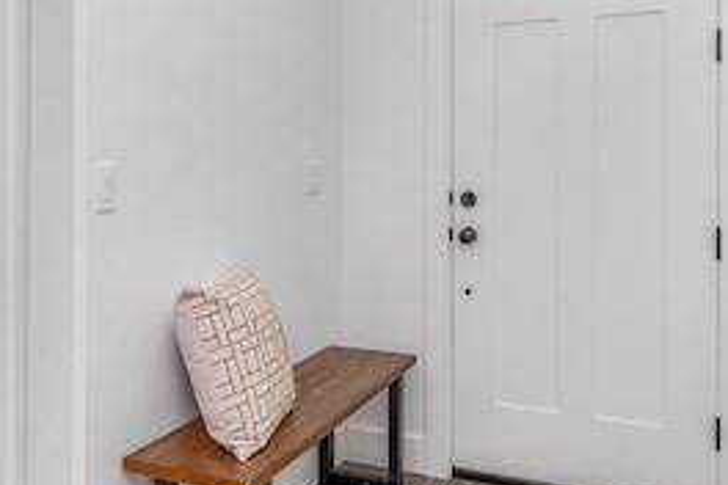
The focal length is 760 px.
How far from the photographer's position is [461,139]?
2832mm

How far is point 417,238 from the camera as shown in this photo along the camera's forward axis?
9.58 feet

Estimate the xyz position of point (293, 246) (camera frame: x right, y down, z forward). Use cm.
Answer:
(-25, 0, 269)

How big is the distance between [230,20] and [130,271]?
32.8 inches

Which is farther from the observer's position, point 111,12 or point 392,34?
point 392,34

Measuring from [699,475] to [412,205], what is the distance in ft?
4.32

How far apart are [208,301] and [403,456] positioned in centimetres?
134

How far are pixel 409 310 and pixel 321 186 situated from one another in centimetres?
58

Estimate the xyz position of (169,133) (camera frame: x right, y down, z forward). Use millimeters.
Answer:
(-516, -294, 1992)

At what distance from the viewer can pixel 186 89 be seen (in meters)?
2.05

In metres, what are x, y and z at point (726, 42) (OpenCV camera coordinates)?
(1.16, -0.65, 2.43)

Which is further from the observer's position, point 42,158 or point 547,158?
point 547,158

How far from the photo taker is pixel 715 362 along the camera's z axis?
2571 mm

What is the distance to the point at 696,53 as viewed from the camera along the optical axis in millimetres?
2480

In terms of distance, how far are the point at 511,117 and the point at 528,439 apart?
1163mm

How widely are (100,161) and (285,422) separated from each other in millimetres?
870

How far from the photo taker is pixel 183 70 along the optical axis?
203cm

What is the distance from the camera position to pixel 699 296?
257 centimetres

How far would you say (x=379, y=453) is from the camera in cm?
305

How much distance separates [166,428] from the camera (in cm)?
205
